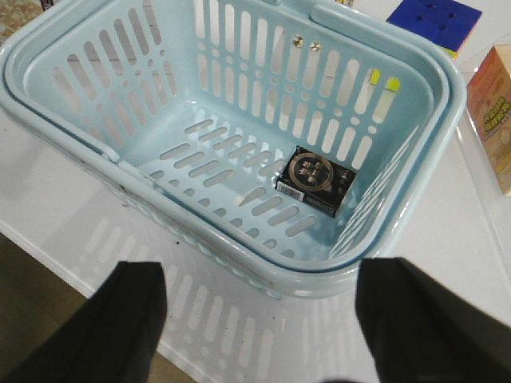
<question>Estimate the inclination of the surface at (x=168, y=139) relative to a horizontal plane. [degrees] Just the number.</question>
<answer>3</answer>
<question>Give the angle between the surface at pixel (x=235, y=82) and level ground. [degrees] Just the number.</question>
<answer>86</answer>
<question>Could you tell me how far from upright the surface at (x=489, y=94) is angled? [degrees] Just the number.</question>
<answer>1</answer>
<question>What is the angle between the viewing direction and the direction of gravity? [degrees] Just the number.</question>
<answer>28</answer>
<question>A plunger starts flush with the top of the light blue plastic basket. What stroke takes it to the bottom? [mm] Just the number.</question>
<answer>181</answer>
